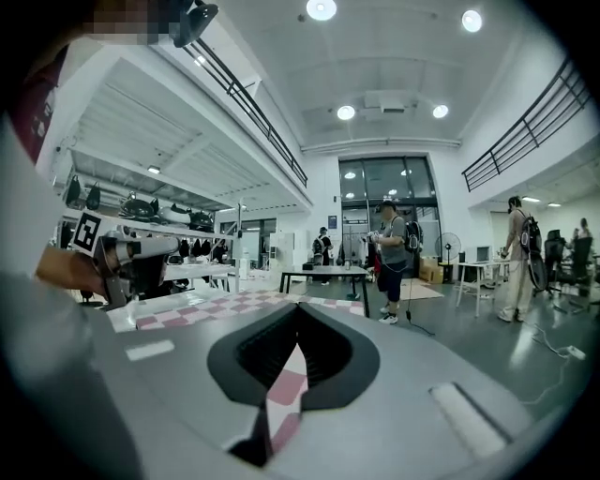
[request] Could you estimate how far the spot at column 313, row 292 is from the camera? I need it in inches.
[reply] About 127.5 inches
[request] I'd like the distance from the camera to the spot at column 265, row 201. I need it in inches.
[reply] About 185.9 inches
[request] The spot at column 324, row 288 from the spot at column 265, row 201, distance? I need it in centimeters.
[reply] About 337.1 centimeters
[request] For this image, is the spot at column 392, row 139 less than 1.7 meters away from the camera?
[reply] No
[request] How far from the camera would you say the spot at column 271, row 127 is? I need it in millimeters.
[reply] About 2705 millimeters
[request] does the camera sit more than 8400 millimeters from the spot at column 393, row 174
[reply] No
